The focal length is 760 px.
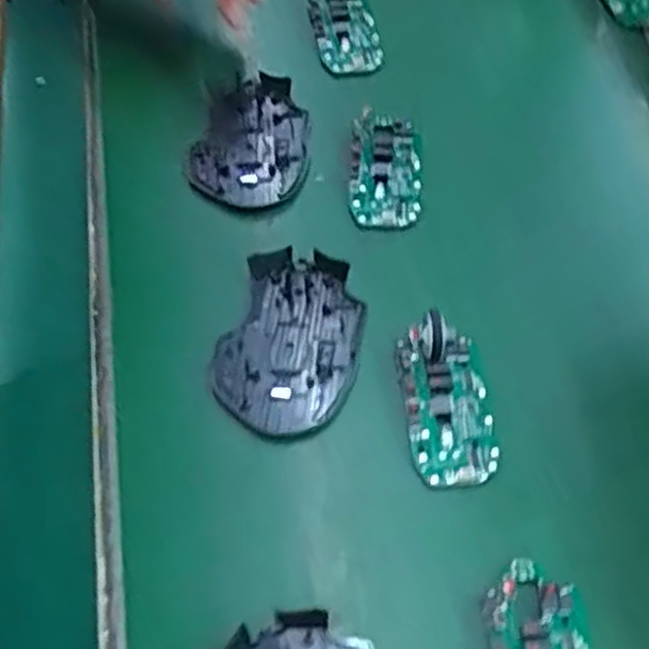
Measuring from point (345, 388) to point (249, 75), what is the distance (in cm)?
24.0

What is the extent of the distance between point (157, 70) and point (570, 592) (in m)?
0.421

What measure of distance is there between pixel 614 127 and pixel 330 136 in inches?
8.48

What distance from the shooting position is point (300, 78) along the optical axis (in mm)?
548

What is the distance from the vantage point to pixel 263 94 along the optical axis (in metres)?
0.535

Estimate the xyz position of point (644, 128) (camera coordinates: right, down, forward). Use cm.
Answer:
(23.3, -13.7, 56.7)

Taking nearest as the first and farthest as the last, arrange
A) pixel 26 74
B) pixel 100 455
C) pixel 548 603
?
pixel 548 603
pixel 100 455
pixel 26 74

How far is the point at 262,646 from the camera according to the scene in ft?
1.037

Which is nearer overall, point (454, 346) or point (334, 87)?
point (454, 346)

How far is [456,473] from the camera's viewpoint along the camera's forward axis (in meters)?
0.369

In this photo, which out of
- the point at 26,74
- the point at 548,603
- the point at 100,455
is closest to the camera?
the point at 548,603

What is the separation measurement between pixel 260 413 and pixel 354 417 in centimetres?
4.9

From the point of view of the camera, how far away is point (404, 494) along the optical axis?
0.366 meters

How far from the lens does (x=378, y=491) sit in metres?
0.365

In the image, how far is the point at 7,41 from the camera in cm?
55.1

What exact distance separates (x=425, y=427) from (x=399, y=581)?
8.2 centimetres

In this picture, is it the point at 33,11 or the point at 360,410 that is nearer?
the point at 360,410

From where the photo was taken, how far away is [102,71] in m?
0.541

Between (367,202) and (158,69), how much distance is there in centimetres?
17.3

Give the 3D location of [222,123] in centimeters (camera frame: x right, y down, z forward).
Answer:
(-6.1, -12.0, 51.7)

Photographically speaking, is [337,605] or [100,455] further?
[100,455]

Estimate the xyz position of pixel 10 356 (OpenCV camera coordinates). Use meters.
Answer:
(-0.161, 0.020, 0.411)

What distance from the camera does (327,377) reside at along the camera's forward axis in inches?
16.21
